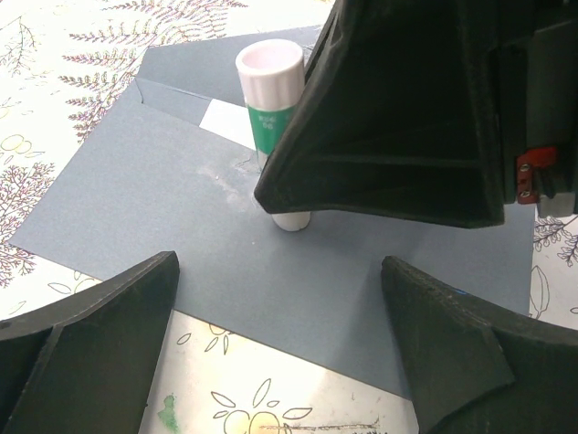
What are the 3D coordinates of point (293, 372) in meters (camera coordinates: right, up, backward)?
(0.002, -0.059, -0.135)

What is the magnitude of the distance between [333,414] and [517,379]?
3.19 inches

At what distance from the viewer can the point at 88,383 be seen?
0.263ft

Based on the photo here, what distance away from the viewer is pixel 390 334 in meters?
0.141

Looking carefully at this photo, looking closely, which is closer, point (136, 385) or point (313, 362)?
point (136, 385)

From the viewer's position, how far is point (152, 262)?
128 millimetres

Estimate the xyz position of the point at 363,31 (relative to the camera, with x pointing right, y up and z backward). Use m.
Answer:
(0.014, 0.034, -0.067)

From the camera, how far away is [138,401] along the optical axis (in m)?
0.108

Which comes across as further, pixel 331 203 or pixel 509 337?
pixel 331 203

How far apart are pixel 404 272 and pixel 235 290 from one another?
0.067 m

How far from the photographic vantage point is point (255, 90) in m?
0.103

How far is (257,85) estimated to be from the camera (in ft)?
0.333

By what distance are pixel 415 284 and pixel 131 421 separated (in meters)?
0.095

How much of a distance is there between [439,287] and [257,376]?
7.4cm

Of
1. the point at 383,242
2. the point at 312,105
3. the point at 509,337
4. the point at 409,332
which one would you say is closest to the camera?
the point at 509,337

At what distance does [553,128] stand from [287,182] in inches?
2.83

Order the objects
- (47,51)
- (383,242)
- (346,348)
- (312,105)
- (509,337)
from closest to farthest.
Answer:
(509,337)
(312,105)
(346,348)
(383,242)
(47,51)

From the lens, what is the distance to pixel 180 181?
171mm

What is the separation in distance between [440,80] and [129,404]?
0.382 feet

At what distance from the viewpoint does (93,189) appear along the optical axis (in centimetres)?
16.8

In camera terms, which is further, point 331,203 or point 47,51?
point 47,51

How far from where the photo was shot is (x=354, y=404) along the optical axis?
0.130m

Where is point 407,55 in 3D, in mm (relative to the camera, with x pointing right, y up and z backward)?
(24, 32, -72)
